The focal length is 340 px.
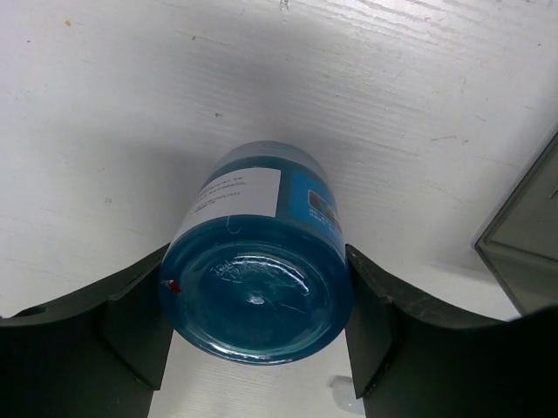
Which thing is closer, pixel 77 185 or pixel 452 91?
pixel 452 91

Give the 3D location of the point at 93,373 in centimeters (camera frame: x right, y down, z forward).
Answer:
(-3.9, 3.5, 7.3)

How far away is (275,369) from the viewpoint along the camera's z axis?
239mm

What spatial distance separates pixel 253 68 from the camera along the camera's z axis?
141mm

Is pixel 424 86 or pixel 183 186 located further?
pixel 183 186

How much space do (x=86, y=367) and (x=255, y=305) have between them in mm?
54

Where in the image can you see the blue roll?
[258,271]

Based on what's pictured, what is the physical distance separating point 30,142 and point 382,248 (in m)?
0.184

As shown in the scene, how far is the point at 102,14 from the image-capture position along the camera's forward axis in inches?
5.24

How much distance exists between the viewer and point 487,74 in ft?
0.453

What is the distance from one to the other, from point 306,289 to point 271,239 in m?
0.021

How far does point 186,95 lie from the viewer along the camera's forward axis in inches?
5.82

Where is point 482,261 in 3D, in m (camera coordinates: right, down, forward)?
(0.115, 0.027, 0.185)

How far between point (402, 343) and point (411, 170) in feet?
0.354

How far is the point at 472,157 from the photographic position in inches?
6.14

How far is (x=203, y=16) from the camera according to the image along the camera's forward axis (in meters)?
0.132

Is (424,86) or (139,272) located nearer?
(139,272)

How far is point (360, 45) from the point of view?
5.32 inches
